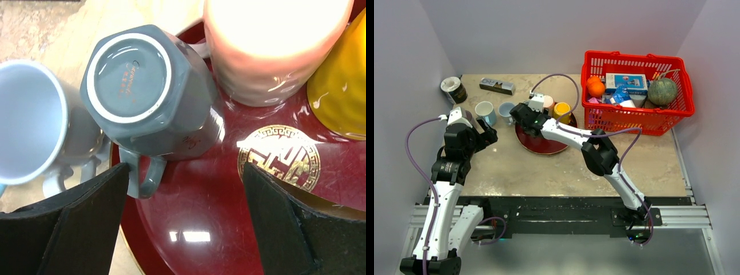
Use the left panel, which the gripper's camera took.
The gap from the gripper tips to the red plate at [228, 229] is around 9.2 cm.
Along the tool axis, the dark grey-blue mug at [143, 92] sits beyond the tool tip by 0.8 cm.
From the fingertips, the distance to the pink mug at [274, 45] comes to 8.9 cm.
